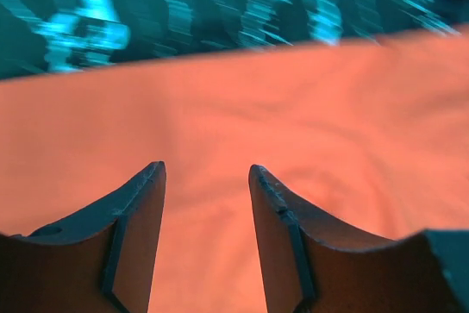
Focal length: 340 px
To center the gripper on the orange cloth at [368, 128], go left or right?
right
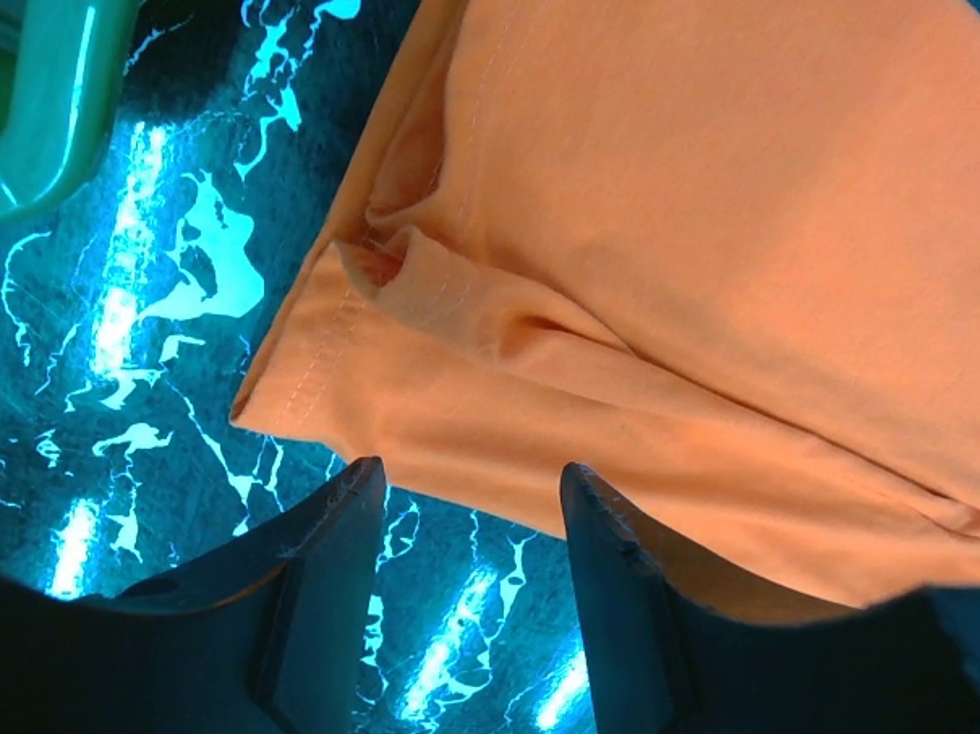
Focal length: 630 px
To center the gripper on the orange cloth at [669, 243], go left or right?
right
